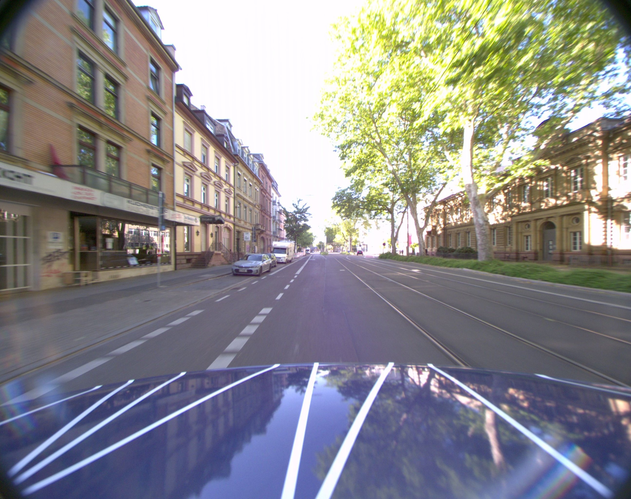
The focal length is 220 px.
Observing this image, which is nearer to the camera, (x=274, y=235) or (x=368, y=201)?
(x=368, y=201)

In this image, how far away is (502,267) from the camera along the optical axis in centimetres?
1430

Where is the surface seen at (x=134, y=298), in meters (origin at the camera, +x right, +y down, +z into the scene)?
(-6.27, 1.61, 7.63)

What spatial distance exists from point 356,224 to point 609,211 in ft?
208

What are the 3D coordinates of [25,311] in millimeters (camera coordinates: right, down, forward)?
(-7873, 1606, 5992)

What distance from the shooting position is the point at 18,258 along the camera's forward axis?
7857mm

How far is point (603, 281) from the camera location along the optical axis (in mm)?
8640

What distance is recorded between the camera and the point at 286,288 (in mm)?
9909

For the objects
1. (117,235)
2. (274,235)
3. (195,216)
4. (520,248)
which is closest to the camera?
(117,235)

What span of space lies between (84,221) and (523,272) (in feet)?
72.8

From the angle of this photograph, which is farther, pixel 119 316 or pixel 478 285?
pixel 478 285

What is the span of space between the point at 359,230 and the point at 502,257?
175 feet

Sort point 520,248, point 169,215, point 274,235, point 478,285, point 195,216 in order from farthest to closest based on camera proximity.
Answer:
point 274,235 → point 520,248 → point 195,216 → point 169,215 → point 478,285

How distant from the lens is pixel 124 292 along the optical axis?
869 centimetres

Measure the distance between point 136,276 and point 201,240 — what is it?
7418 millimetres

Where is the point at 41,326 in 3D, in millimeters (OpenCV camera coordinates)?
(-6125, 1648, 4934)

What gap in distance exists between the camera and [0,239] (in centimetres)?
822

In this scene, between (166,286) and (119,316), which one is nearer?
(119,316)

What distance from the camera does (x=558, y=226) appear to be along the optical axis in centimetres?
1988

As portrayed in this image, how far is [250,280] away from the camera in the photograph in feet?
43.4

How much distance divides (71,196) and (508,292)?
16.1 m

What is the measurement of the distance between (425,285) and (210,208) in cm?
1909

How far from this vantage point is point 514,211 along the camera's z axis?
972 inches
